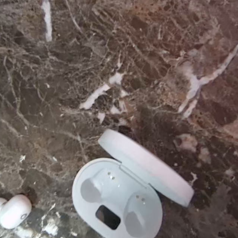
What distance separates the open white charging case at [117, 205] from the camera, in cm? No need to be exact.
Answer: 15 centimetres.
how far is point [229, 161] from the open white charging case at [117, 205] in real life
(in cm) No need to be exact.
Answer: 9 centimetres.
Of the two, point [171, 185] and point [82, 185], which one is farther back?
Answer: Point [82, 185].
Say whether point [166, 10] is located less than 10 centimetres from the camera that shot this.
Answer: No.
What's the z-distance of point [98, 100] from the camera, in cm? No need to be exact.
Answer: 19 centimetres.
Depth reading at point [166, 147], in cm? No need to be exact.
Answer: 18 centimetres.
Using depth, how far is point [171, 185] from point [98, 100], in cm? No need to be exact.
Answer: 8 centimetres.
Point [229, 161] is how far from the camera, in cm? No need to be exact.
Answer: 19 centimetres.
